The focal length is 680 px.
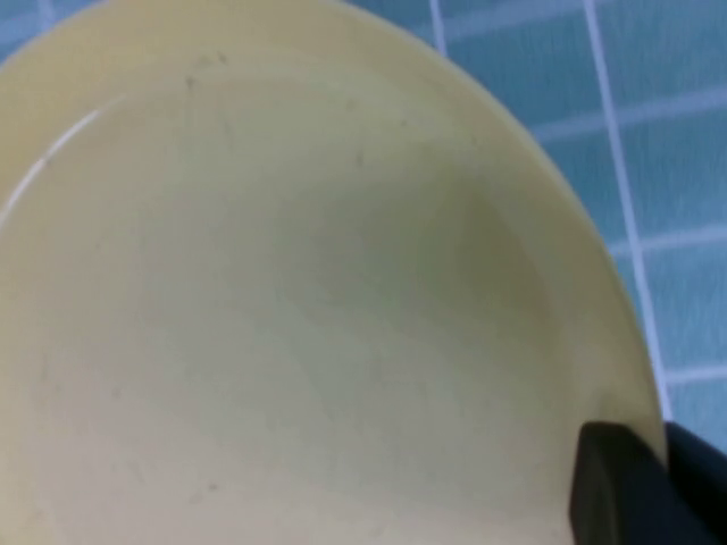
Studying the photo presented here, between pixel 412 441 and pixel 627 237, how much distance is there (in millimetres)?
123

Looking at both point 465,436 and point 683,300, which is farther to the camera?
point 683,300

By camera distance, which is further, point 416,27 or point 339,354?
point 416,27

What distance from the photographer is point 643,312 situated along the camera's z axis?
22.0 centimetres

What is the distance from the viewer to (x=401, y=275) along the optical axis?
0.140m

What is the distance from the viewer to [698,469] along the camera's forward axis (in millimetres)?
95

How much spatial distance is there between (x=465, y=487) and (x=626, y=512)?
2.25 inches

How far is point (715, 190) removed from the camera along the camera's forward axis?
0.222 metres

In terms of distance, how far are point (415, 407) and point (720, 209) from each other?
0.141m

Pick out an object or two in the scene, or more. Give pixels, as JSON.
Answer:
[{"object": "yellow plate", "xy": [284, 318]}]

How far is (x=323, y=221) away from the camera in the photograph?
0.144 meters

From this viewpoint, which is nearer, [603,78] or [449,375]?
[449,375]

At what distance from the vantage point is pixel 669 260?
0.729 ft

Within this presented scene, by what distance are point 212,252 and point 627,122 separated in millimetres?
152

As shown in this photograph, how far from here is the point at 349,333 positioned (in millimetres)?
144

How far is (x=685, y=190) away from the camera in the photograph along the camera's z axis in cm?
22.3

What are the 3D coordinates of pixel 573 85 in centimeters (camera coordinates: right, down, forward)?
(7.4, -6.6, 23.3)

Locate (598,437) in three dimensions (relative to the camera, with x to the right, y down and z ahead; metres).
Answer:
(0.037, 0.024, 0.106)
